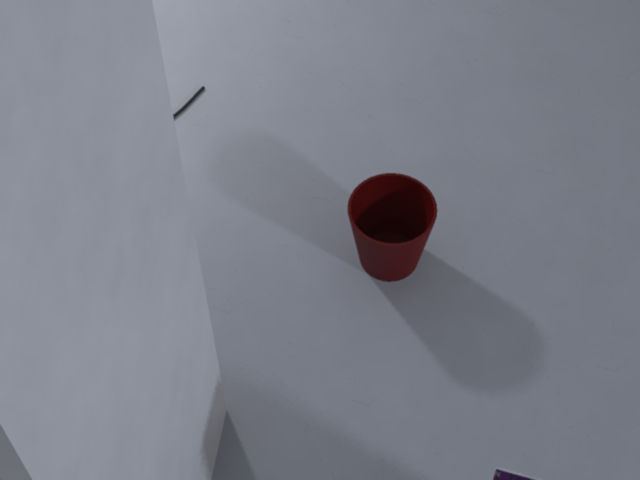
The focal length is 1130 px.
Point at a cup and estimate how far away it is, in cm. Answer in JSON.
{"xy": [391, 221], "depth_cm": 122.5}
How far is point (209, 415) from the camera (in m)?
1.032
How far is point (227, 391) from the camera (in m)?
1.137
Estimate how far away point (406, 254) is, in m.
1.150
